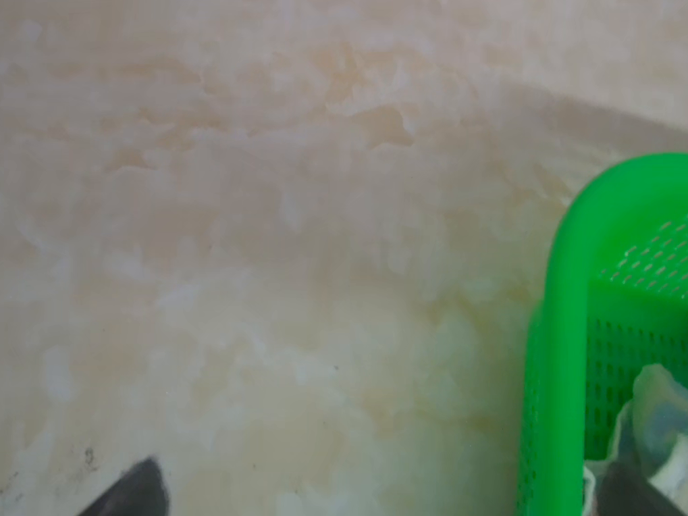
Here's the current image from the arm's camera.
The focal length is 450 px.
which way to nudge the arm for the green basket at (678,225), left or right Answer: right
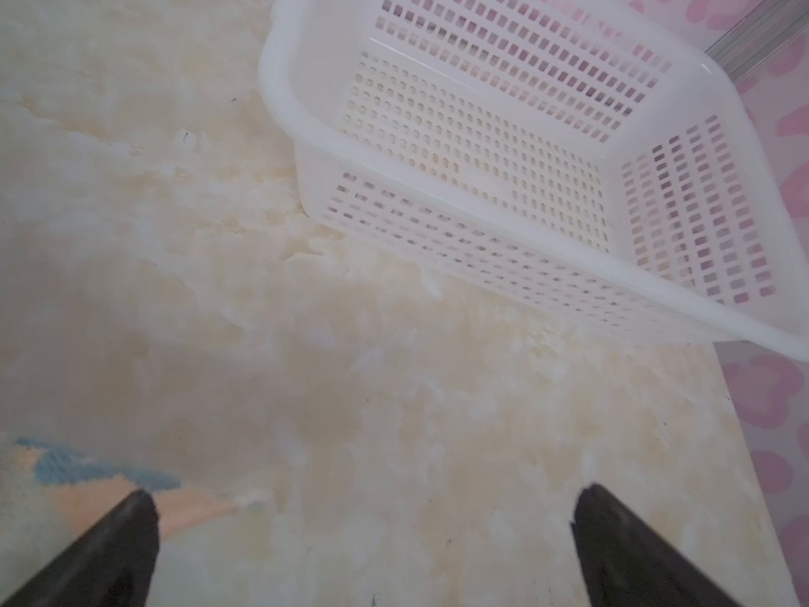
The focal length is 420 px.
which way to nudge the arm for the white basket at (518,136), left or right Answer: right
